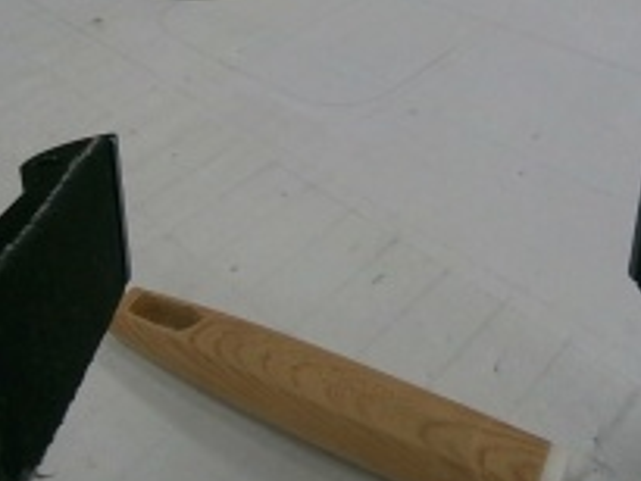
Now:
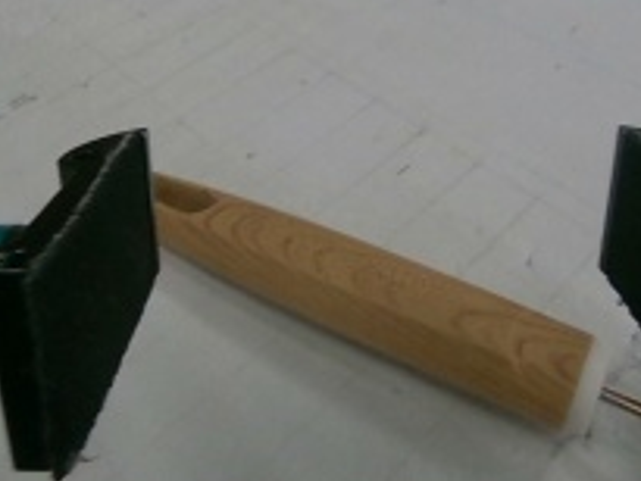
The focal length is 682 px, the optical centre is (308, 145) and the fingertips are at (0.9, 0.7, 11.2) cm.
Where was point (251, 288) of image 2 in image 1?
[234, 403]
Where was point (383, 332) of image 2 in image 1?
[357, 445]
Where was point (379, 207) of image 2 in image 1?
[354, 318]
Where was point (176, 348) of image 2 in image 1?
[163, 464]
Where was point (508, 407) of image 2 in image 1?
out of view
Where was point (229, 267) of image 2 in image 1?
[214, 382]
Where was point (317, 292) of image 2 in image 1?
[294, 406]
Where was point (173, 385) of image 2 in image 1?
out of view
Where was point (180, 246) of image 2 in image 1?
[166, 361]
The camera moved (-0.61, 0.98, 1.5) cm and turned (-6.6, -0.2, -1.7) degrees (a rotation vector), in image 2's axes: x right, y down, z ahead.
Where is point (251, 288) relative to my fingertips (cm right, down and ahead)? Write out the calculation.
Same point in image 1: (234, 403)
Lens distortion: small
Corrected for the turn = (234, 403) rotated by (6.6, 0.2, 1.7) degrees = (233, 314)
Shift in y = 314 - 288 = 26 px
Pixels from centre = 314 - 145 = 169 px
Depth = (focal length * move down - pixels from centre * move ahead) / shift = (682 * 0.98 - 169 * 1.5) / 26 = (668.36 - 253.5) / 26 = 414.86 / 26 = 16.0 cm
Right of the camera = (x - centre x) * depth / focal length = (251 - 308) * 16.0 / 682 = -1.3 cm
Down from the camera = (y - centre y) * depth / focal length = (288 - 145) * 16.0 / 682 = 3.4 cm
From the fingertips = (right, down, depth) - fingertips = (-1.3, 3.4, 16.0) - (0.9, 0.7, 11.2) = (-2.2, 2.7, 4.8) cm
Would the fingertips close on that exact spot? no
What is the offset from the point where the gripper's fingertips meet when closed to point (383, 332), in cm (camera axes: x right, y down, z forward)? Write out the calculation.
Same point in image 1: (357, 445)
Lens distortion: small
Corrected for the turn = (357, 445) rotated by (6.6, 0.2, 1.7) degrees = (350, 357)
Shift in x = 350 - 383 = -33 px
Pixels from centre = 350 - 308 = 42 px
Depth = (focal length * move right - pixels from centre * move ahead) / shift = (682 * (-0.61) - 42 * 1.5) / (-33) = (-416.02 - 63) / (-33) = -479.02 / (-33) = 14.5 cm
Right of the camera = (x - centre x) * depth / focal length = (383 - 308) * 14.5 / 682 = 1.6 cm
Down from the camera = (y - centre y) * depth / focal length = (332 - 145) * 14.5 / 682 = 4.0 cm
From the fingertips = (right, down, depth) - fingertips = (1.6, 4.0, 14.5) - (0.9, 0.7, 11.2) = (0.7, 3.3, 3.3) cm
Would the fingertips close on that exact spot? no
